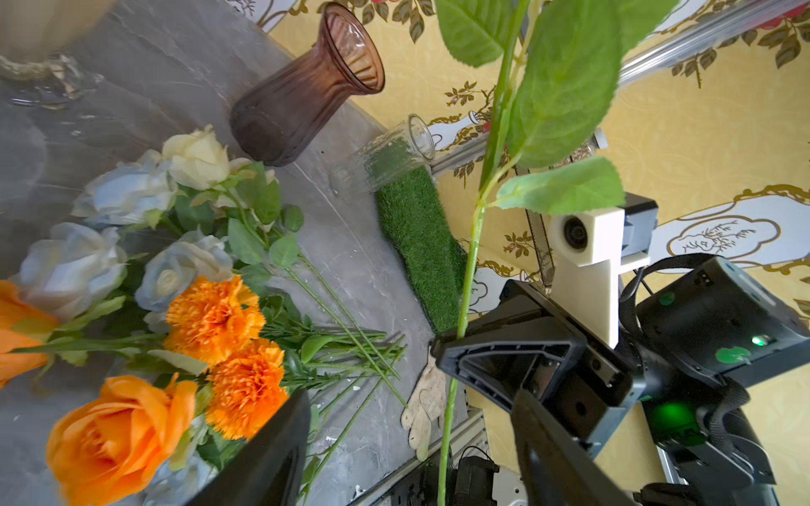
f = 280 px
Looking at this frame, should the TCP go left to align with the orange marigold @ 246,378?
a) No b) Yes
b
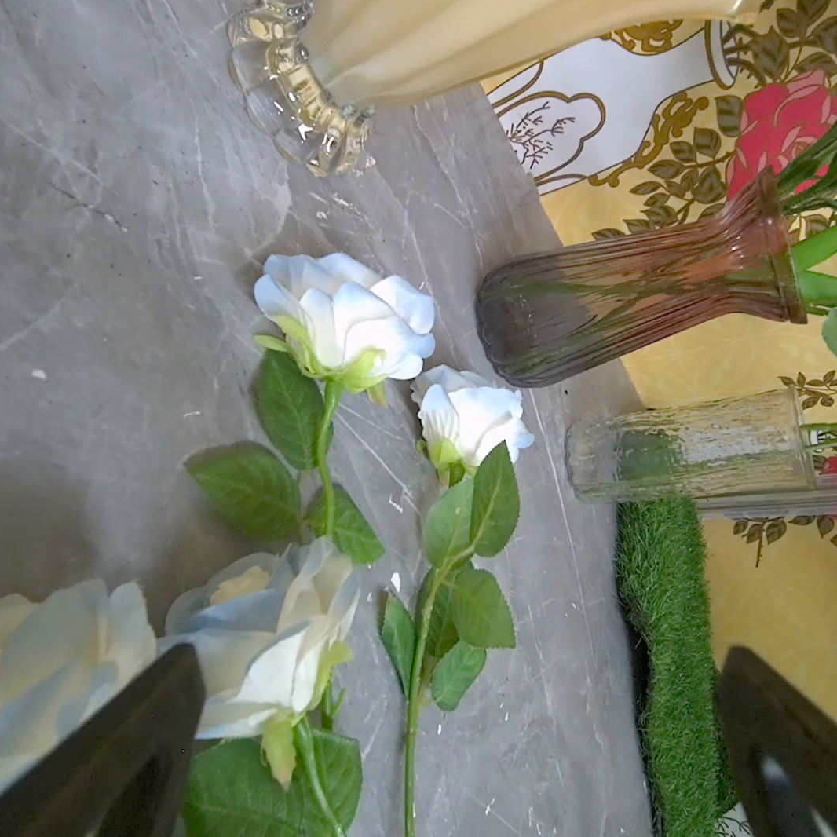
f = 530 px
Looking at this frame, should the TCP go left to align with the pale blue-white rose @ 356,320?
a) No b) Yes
b
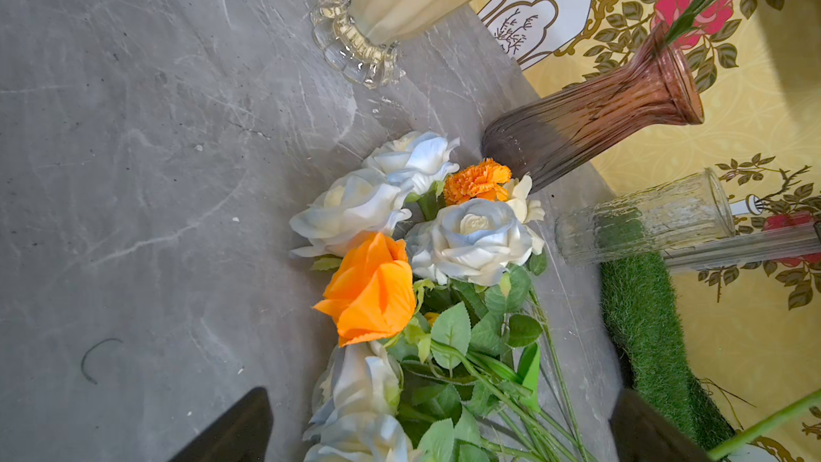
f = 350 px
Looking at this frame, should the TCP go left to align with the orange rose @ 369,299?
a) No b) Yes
b
